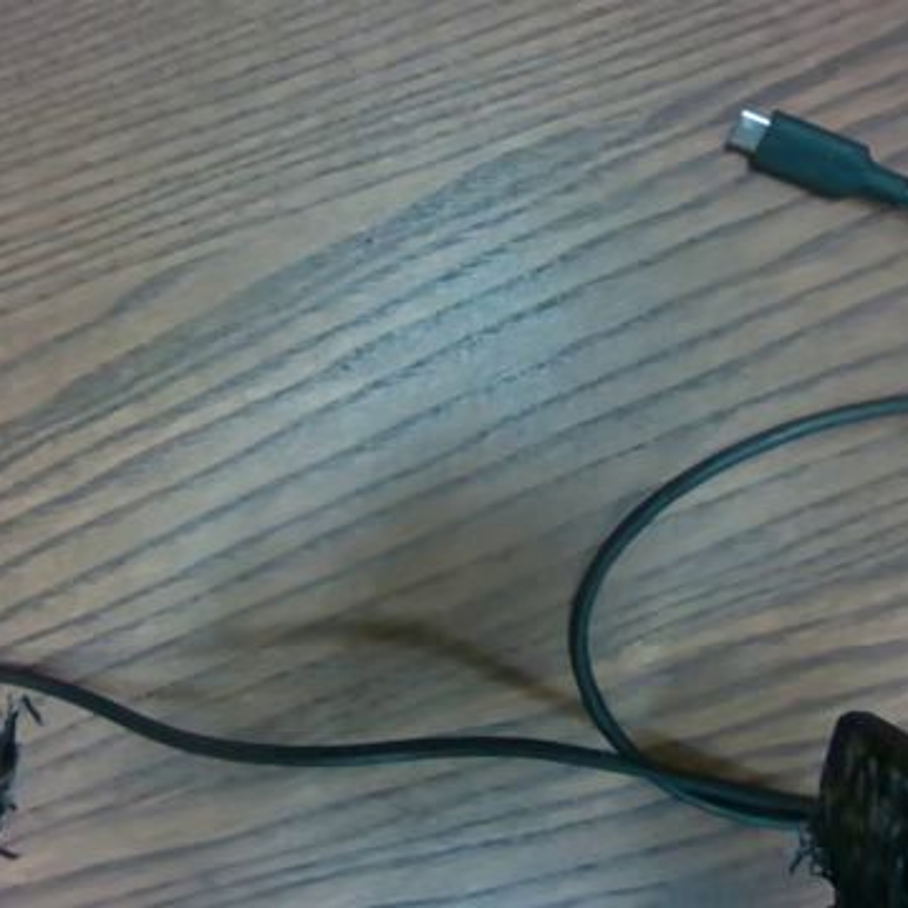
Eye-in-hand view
Input: What move in the gripper's own frame would carry the fingertips to the black USB plug at [798, 152] in inches? No need to be exact.
Output: 3 inches to the right, then 2 inches up, then 5 inches forward.
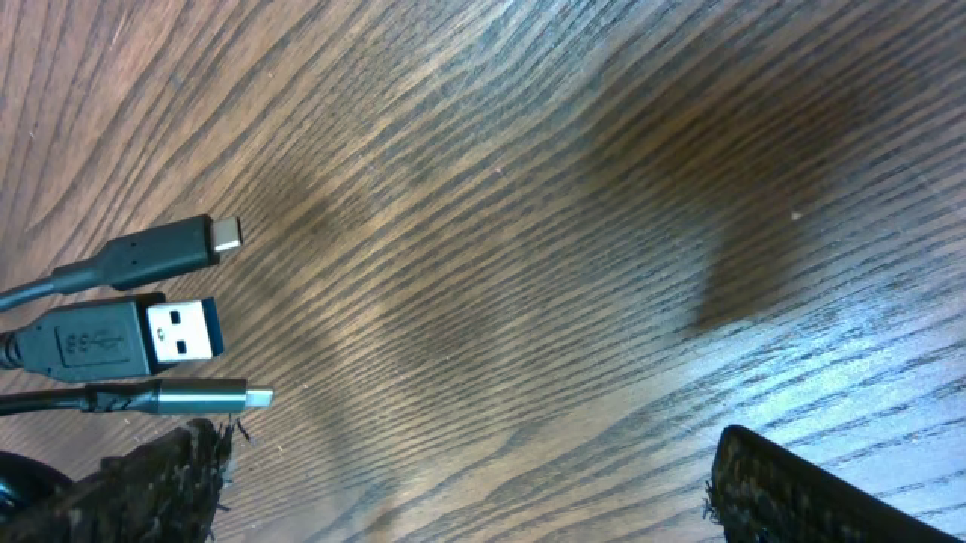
Input: What move in the gripper's own frame would carry the fingertips to the black USB plug at [101, 340] in inches? No need to be exact.
Output: 4 inches to the left, then 0 inches up, then 1 inch forward.
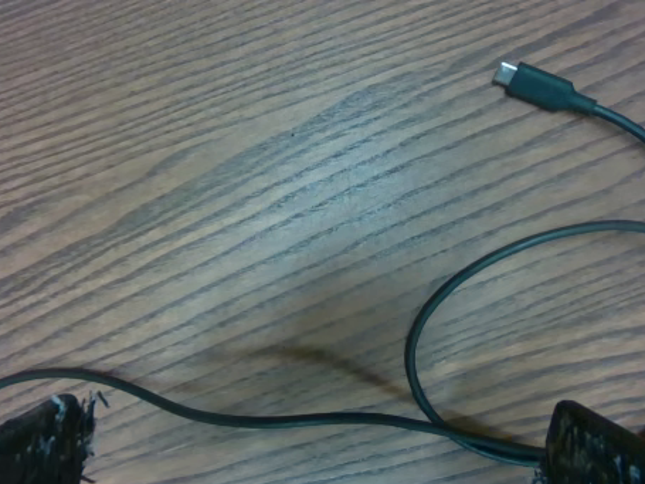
Input: What move in the gripper's own frame would carry the fingertips to the black USB plug at [530, 84] in inches? No need to be exact.
Output: 3 inches to the right, then 2 inches up, then 5 inches forward.
